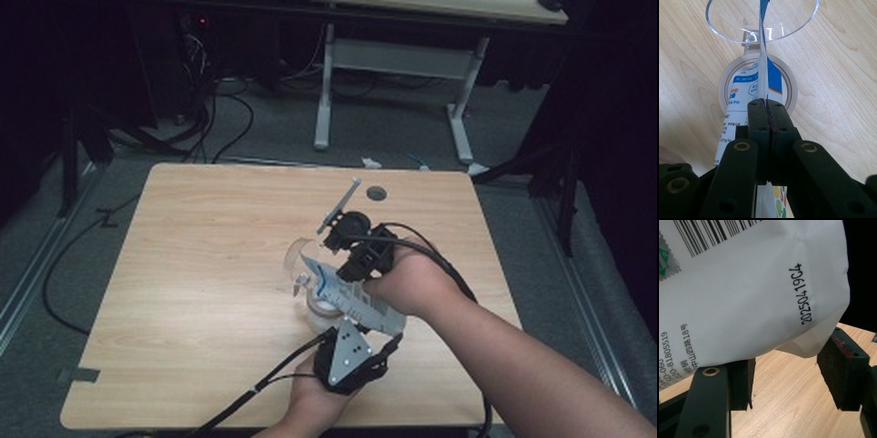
Of the spot at column 828, row 63 and the spot at column 814, row 171, the one in front from the camera's view is the spot at column 814, row 171.
The distance from the camera to the spot at column 815, row 22 is 30.0cm.
The Euclidean distance from the spot at column 828, row 63 to the spot at column 822, row 27 measures 5.3cm.
The distance between the camera and the spot at column 688, row 116 comes out to 27.1cm.
The range from the camera to the spot at column 857, row 161 is 31.2cm.
